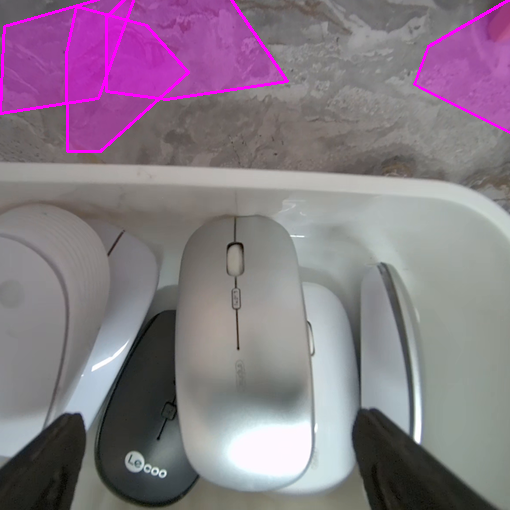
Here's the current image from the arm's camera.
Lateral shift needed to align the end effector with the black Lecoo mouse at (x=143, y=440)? From here, 3.5 centimetres to the left.
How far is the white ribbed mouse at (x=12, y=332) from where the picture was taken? It's roughly 10.2 centimetres from the lens.
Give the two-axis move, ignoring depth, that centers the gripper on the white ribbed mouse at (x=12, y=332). Translate 7.2 centimetres to the left and 1.9 centimetres up.
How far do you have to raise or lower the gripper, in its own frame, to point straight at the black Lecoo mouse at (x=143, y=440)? Nudge it 4.4 centimetres down.
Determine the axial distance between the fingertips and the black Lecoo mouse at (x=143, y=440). Close to 2.2 centimetres.
